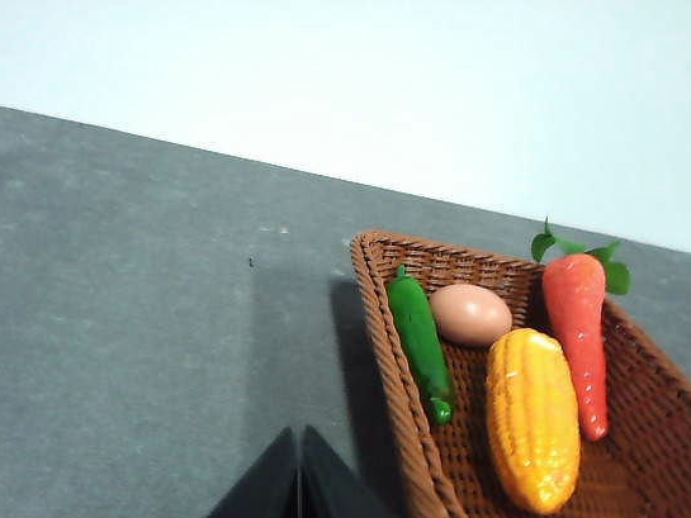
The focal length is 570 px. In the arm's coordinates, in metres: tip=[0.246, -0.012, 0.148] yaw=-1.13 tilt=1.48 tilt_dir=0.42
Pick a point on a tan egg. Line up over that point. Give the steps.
Tan egg: pixel (471, 315)
Spot straight below the gripper: below the picture
Offset right in the picture ≈ 0.138 m
Offset up in the picture ≈ 0.257 m
Picture right, in the arm's axes = (cos(yaw), sin(yaw)) = (cos(-1.13), sin(-1.13)) = (0.427, -0.904)
Picture up, in the arm's axes = (-sin(yaw), cos(yaw)) = (0.904, 0.427)
Move = offset right × picture right + offset up × picture up = 0.138 × (0.427, -0.904) + 0.257 × (0.904, 0.427) = (0.291, -0.015) m
Target = tip + move = (0.246, -0.012) + (0.291, -0.015) = (0.537, -0.027) m
Length of the move = √(0.291² + (-0.015)²) = 0.291 m
Lined up to begin with (within 0.02 m)? 0.291 ≥ 0.02, so no
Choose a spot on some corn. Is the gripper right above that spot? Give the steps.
Corn: pixel (531, 419)
Spot straight below the gripper: below the picture
Offset right in the picture ≈ 0.133 m
Offset up in the picture ≈ 0.135 m
Picture right, in the arm's axes = (cos(yaw), sin(yaw)) = (cos(-1.13), sin(-1.13)) = (0.427, -0.904)
Picture up, in the arm's axes = (-sin(yaw), cos(yaw)) = (0.904, 0.427)
Move = offset right × picture right + offset up × picture up = 0.133 × (0.427, -0.904) + 0.135 × (0.904, 0.427) = (0.179, -0.063) m
Target = tip + move = (0.246, -0.012) + (0.179, -0.063) = (0.425, -0.075) m
Length of the move = √(0.179² + (-0.063)²) = 0.190 m
Lined up (within 0.02 m)? 0.190 ≥ 0.02, so no
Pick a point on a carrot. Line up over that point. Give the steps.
Carrot: pixel (581, 343)
Spot straight below the gripper: below the picture
Offset right in the picture ≈ 0.207 m
Offset up in the picture ≈ 0.235 m
Picture right, in the arm's axes = (cos(yaw), sin(yaw)) = (cos(-1.13), sin(-1.13)) = (0.427, -0.904)
Picture up, in the arm's axes = (-sin(yaw), cos(yaw)) = (0.904, 0.427)
Move = offset right × picture right + offset up × picture up = 0.207 × (0.427, -0.904) + 0.235 × (0.904, 0.427) = (0.301, -0.087) m
Target = tip + move = (0.246, -0.012) + (0.301, -0.087) = (0.547, -0.099) m
Length of the move = √(0.301² + (-0.087)²) = 0.313 m
Lined up to begin with (within 0.02 m)? 0.313 ≥ 0.02, so no
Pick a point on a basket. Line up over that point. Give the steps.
Basket: pixel (408, 427)
Spot straight below the gripper: below the picture
Offset right in the picture ≈ 0.061 m
Offset up in the picture ≈ 0.099 m
Picture right, in the arm's axes = (cos(yaw), sin(yaw)) = (cos(-1.13), sin(-1.13)) = (0.427, -0.904)
Picture up, in the arm's axes = (-sin(yaw), cos(yaw)) = (0.904, 0.427)
Move = offset right × picture right + offset up × picture up = 0.061 × (0.427, -0.904) + 0.099 × (0.904, 0.427) = (0.116, -0.013) m
Target = tip + move = (0.246, -0.012) + (0.116, -0.013) = (0.362, -0.025) m
Length of the move = √(0.116² + (-0.013)²) = 0.117 m
Lined up to begin with (within 0.02 m)? 0.117 ≥ 0.02, so no
